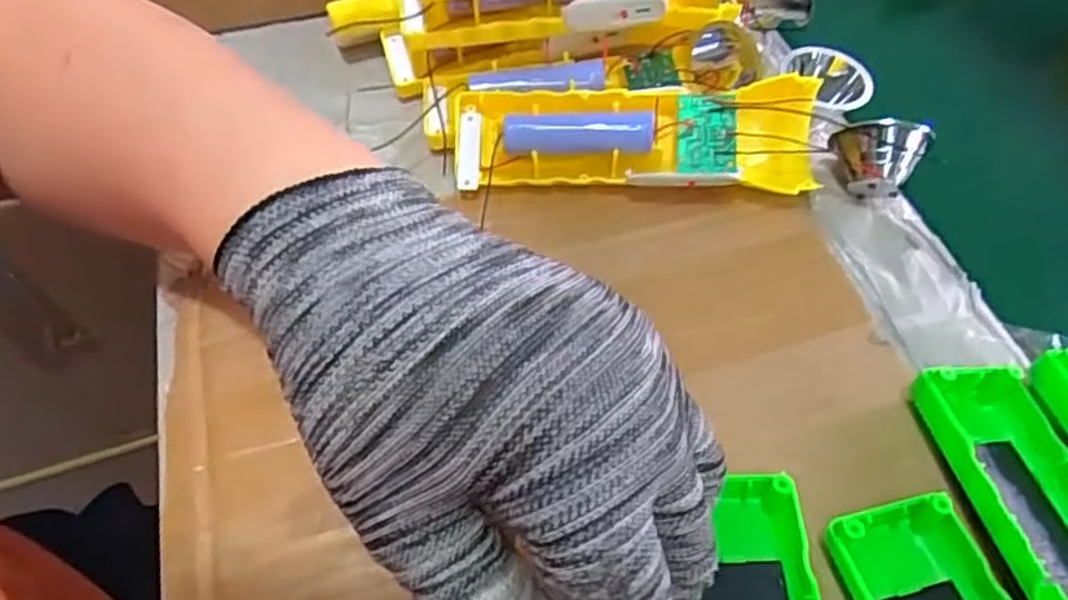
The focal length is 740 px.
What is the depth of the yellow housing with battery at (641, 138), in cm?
33.4
